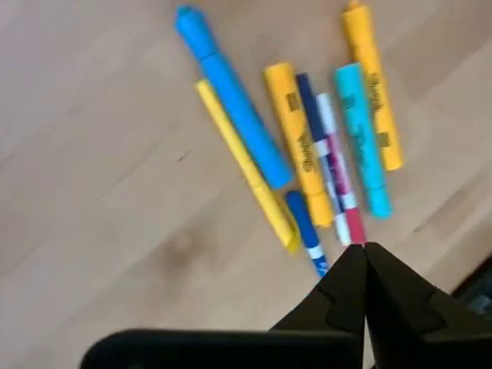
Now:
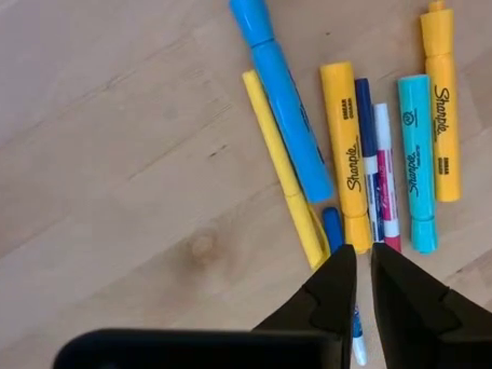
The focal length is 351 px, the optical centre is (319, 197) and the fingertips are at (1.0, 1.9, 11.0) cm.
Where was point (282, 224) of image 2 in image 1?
[252, 212]
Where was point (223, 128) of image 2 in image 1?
[185, 135]
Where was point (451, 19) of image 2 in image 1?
[369, 14]
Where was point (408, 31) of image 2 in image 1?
[335, 28]
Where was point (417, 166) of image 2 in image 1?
[362, 143]
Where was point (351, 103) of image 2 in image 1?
[295, 96]
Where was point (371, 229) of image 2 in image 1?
[331, 204]
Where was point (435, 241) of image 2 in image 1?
[389, 206]
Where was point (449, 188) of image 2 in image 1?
[393, 158]
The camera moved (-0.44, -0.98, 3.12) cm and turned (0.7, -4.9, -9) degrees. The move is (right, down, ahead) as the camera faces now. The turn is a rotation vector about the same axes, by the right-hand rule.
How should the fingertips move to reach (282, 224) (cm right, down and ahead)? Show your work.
Match in image 1: (252, 212)
Lens distortion: small
Without the rotation = (252, 212) rotated by (-0.7, 4.9, 9) degrees = (281, 208)
Parallax in y = 208 − 224 = -16 px
Pixels from centre = 208 − 197 = 11 px
Depth = (focal length × move down − pixels from centre × move ahead) / parallax = (351 × (-0.98) − 11 × 3.12) / (-16) = (-343.98 − 34.32) / (-16) = -378.3 / (-16) = 23.6 cm
Right of the camera = (x − centre x) × depth / focal length = (282 − 319) × 23.6 / 351 = -2.5 cm
Down from the camera = (y − centre y) × depth / focal length = (224 − 197) × 23.6 / 351 = 1.8 cm
From the fingertips = (right, down, depth) − fingertips = (-2.5, 1.8, 23.6) − (1.0, 1.9, 11.0) = (-3.5, -0.1, 12.6) cm
Between the fingers? no
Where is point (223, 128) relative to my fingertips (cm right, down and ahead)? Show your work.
Match in image 1: (185, 135)
Lens distortion: small
Without the rotation = (185, 135) rotated by (-0.7, 4.9, 9) degrees = (229, 124)
Parallax in x = 229 − 223 = 6 px, too small to triangulate
Depth by eye ≈ 20.3 cm
Right of the camera = (x − centre x) × depth / focal length = (223 − 319) × 20.3 / 351 = -5.6 cm
Down from the camera = (y − centre y) × depth / focal length = (128 − 197) × 20.3 / 351 = -4.0 cm
From the fingertips = (right, down, depth) − fingertips = (-5.6, -4.0, 20.3) − (1.0, 1.9, 11.0) = (-6.6, -5.9, 9.3) cm
Between the fingers? no
